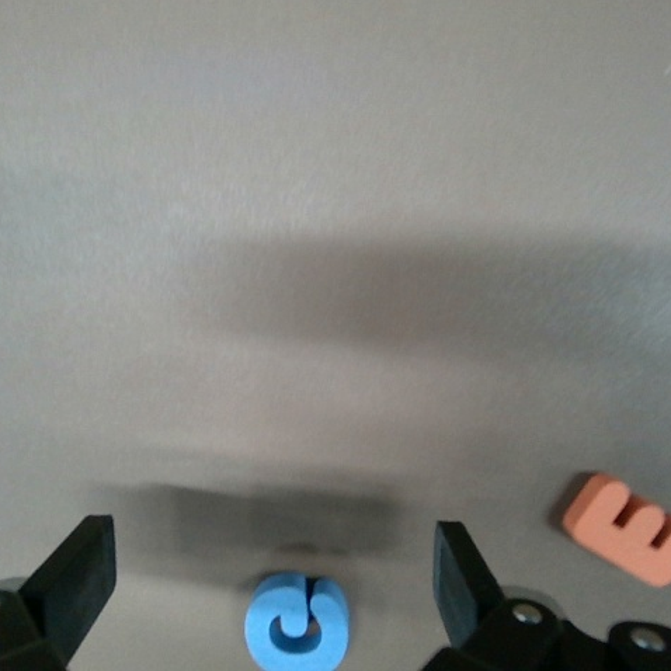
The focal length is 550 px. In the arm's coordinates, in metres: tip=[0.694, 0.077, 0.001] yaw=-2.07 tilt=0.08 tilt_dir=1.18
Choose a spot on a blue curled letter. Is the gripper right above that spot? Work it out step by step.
Blue curled letter: at (281, 614)
Where the gripper would land: (277, 537)
Error right in the image ≈ 0.002 m
Error up in the image ≈ -0.022 m
Image right, in the arm's axes = (cos(yaw), sin(yaw)) = (cos(-2.07), sin(-2.07)) = (-0.479, -0.878)
Image up, in the arm's axes = (-sin(yaw), cos(yaw)) = (0.878, -0.479)
Move = error right * image right + error up * image up = 0.002 * (-0.479, -0.878) + (-0.022) * (0.878, -0.479) = (-0.020, 0.009) m
Goal = tip + move = (0.694, 0.077) + (-0.020, 0.009) = (0.674, 0.086) m
Length of the move = sqrt((-0.020)^2 + 0.009^2) = 0.022 m
Lined up (within 0.02 m)? 0.022 >= 0.02, so no
